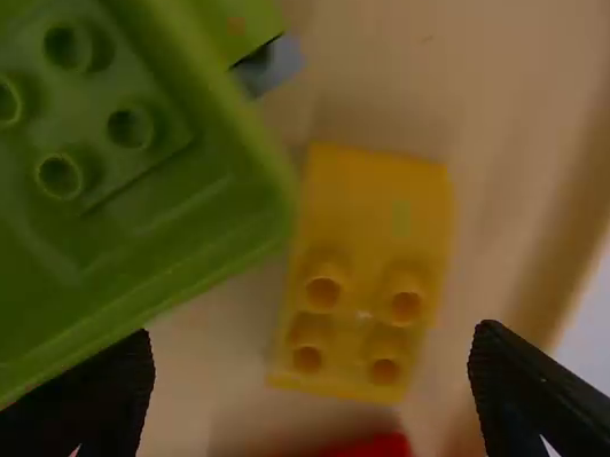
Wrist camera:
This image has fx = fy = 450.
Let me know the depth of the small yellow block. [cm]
9.4 centimeters
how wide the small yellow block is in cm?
3.2 centimeters
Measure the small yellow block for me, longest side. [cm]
5.8 centimeters
